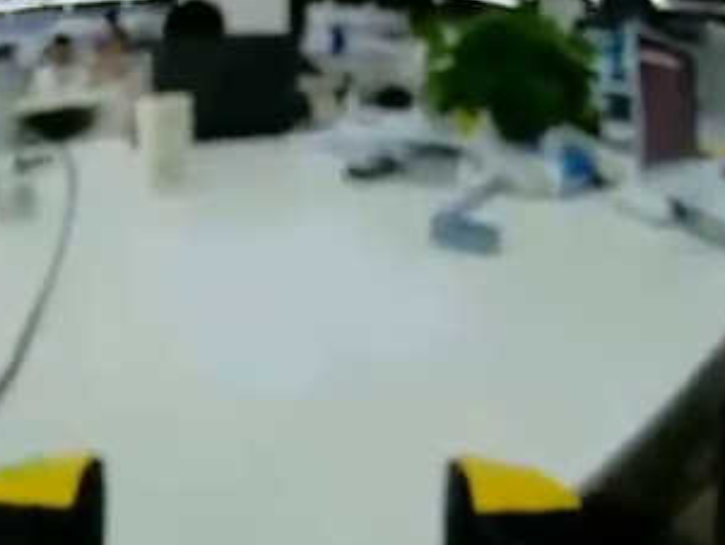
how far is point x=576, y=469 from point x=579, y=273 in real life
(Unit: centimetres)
26.2cm

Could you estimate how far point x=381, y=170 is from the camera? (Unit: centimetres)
76.3cm

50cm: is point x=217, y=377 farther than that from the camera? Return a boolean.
false

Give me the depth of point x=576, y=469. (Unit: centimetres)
23.4cm

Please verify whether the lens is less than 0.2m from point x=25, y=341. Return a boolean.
false

